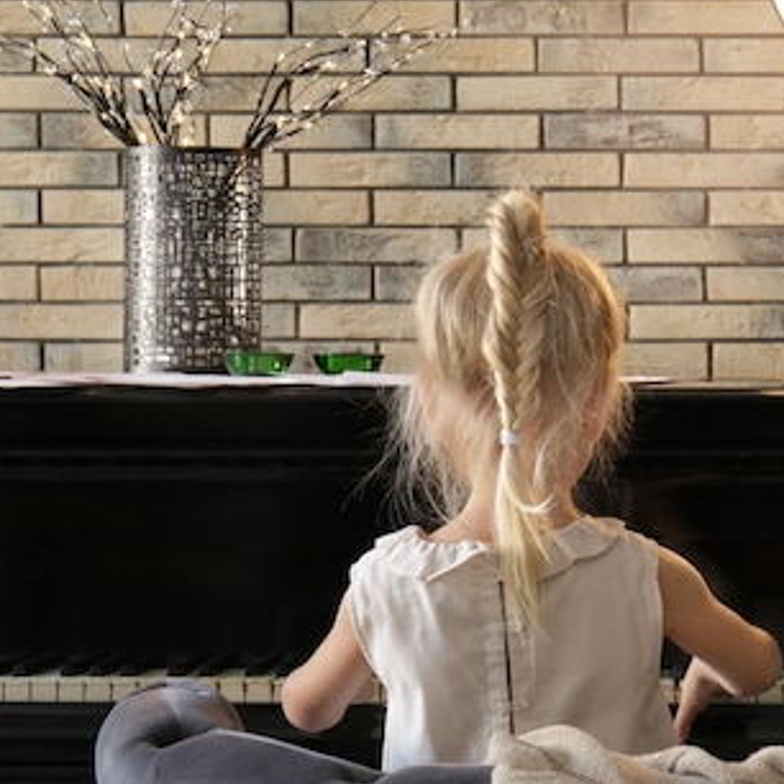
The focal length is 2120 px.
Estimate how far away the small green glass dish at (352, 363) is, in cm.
267.4
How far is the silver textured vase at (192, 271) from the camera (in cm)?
278.1
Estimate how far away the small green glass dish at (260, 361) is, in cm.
263.3
